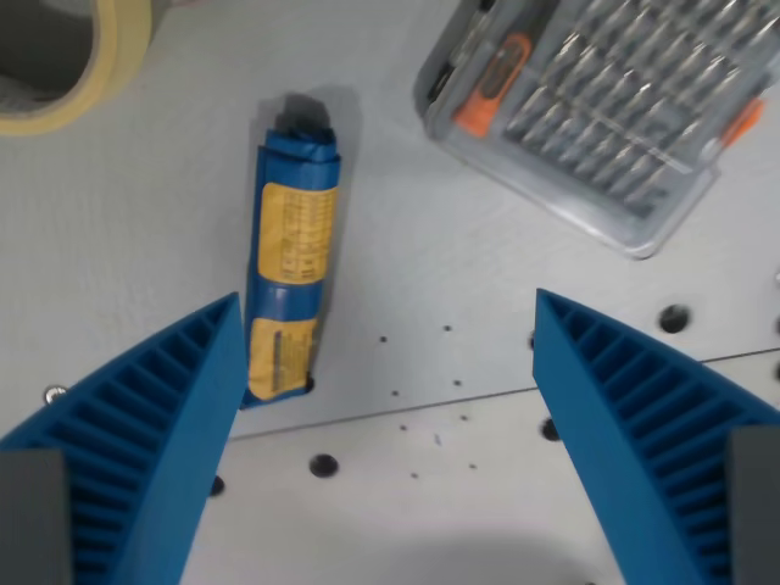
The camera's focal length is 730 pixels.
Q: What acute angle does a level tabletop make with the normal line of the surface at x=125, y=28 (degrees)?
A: 1
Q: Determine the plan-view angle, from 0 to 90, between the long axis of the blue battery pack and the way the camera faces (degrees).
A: 11
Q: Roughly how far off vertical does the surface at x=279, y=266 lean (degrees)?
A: 75
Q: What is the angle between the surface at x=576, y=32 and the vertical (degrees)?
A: 86
